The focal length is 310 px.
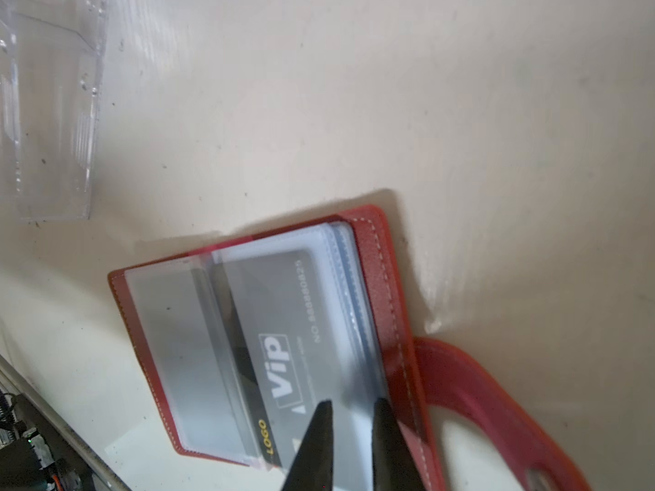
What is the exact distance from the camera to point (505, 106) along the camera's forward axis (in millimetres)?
66

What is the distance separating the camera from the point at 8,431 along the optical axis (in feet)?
1.460

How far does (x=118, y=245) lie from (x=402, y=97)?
0.166 metres

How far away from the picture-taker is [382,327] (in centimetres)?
9.2

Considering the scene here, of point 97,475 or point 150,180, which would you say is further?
point 97,475

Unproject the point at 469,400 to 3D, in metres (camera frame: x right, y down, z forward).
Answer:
(0.042, 0.042, 0.087)

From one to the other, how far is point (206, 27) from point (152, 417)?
216 millimetres

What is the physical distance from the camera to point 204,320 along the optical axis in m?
0.138

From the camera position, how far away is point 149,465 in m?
0.233

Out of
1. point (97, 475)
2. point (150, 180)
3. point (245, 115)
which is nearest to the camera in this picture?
point (245, 115)

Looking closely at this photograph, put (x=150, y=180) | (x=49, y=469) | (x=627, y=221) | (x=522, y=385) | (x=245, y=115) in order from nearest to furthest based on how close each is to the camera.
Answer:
1. (x=627, y=221)
2. (x=522, y=385)
3. (x=245, y=115)
4. (x=150, y=180)
5. (x=49, y=469)

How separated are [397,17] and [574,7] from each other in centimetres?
3.6

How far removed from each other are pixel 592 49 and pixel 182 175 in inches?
5.17

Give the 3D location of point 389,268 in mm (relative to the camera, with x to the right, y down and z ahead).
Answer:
(18, 6, 88)

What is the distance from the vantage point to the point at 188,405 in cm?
16.6

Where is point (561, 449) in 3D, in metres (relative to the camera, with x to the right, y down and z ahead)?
(0.063, 0.051, 0.078)

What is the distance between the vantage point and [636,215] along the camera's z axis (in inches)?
2.32

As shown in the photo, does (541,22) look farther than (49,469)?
No

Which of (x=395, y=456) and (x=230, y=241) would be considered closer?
(x=395, y=456)

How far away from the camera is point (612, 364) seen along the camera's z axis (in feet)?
0.222

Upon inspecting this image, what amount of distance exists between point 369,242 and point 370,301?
0.017m

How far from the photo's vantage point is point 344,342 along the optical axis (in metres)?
0.098

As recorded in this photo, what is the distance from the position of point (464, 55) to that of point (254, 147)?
0.067 m
